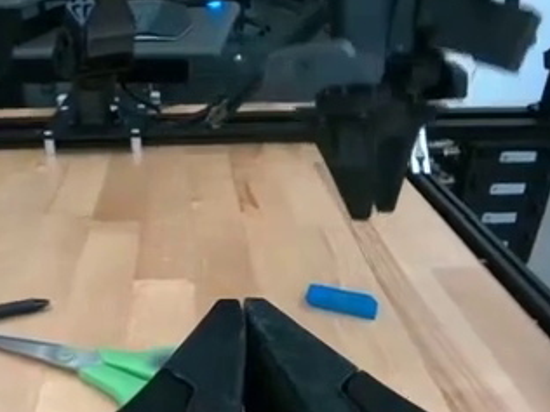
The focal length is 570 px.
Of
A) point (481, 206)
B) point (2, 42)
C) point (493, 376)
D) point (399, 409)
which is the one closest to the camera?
point (399, 409)

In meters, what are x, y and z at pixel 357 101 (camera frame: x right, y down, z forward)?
(0.042, -0.055, 0.311)

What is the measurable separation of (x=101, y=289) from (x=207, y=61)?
611 millimetres

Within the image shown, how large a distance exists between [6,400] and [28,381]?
18 millimetres

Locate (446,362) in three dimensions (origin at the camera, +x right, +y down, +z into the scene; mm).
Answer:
(106, 99, 370)

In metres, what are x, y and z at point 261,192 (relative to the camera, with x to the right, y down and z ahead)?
(-0.016, -0.014, 0.588)

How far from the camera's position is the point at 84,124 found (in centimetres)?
68.1

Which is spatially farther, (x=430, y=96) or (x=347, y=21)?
(x=430, y=96)

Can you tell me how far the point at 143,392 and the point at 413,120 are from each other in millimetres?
332

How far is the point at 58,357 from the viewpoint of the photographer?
33.1 cm

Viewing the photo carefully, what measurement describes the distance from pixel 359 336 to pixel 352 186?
4.18 inches

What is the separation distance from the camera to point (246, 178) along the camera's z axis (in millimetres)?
620

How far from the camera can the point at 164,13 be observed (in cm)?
114.7

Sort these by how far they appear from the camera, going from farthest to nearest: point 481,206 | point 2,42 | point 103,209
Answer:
1. point 2,42
2. point 481,206
3. point 103,209

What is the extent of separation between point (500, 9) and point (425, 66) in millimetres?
47

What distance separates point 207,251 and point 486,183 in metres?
0.449

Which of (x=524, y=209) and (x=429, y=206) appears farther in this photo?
(x=524, y=209)

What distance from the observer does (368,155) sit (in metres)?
0.339

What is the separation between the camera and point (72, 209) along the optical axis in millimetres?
531

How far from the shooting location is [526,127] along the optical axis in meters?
0.757

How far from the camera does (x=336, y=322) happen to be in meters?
0.398

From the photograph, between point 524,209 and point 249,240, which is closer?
point 249,240

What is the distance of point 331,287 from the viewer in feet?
1.379
